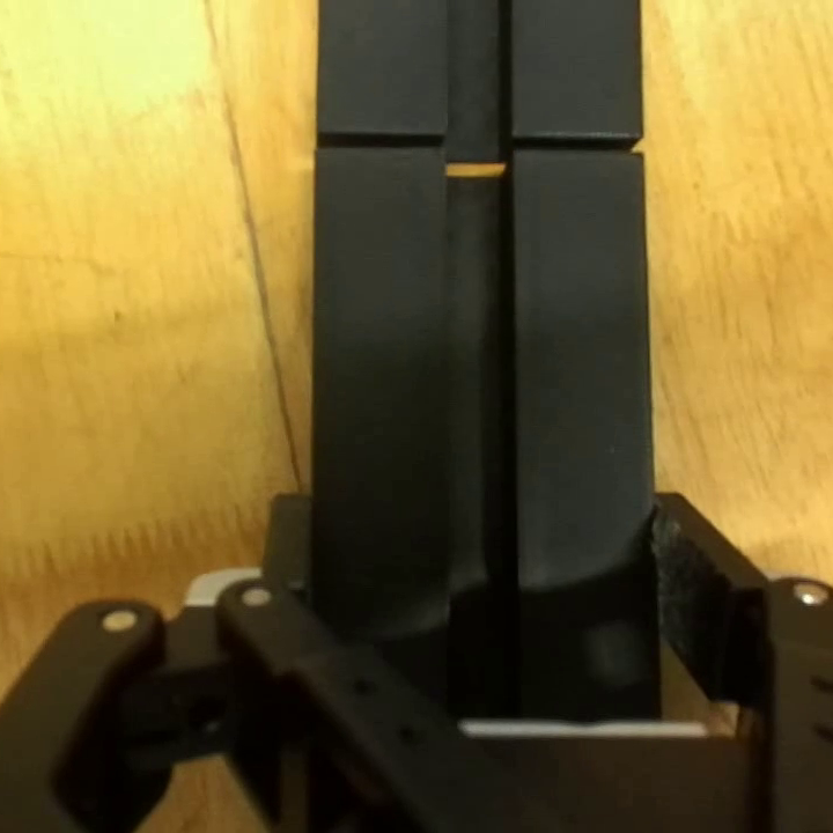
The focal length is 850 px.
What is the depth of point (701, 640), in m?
0.140
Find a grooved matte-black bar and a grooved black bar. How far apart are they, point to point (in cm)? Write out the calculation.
Grooved matte-black bar: at (577, 36), depth ≈ 16.9 cm
Grooved black bar: at (582, 383), depth ≈ 15.7 cm
Offset in the image plane ≈ 7.0 cm
Depth offset = 16.9 - 15.7 = 1.2 cm
Distance = √(offset in the image plane² + depth offset²) = √(7.0² + 1.2²) = 7.1 cm
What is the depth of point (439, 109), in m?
0.165
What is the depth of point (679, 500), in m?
0.159
